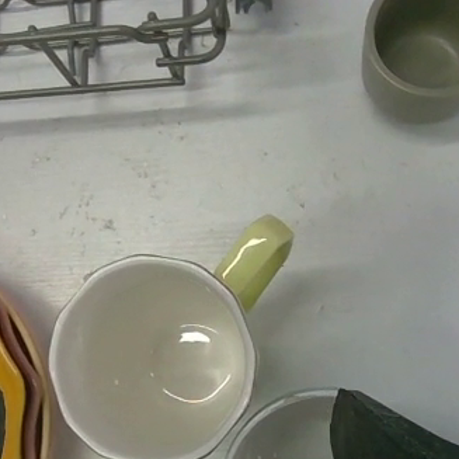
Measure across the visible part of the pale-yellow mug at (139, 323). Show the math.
True span ≈ 7.7 cm
Endpoints: (68, 304), (256, 355)
Apparent span = sqrt((256 - 68)^2 + (355 - 304)^2) = 195 px
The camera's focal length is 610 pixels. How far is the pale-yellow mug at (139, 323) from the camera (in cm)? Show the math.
Depth = focal length * true span / apparent span = 610 * 7.7 / 195 = 24.1 cm
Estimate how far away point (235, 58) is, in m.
0.36
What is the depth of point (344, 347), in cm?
33.4
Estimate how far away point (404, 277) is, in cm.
33.1
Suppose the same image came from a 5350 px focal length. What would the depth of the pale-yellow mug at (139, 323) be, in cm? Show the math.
Depth = focal length * true span / apparent span = 5350 * 7.7 / 195 = 211.3 cm
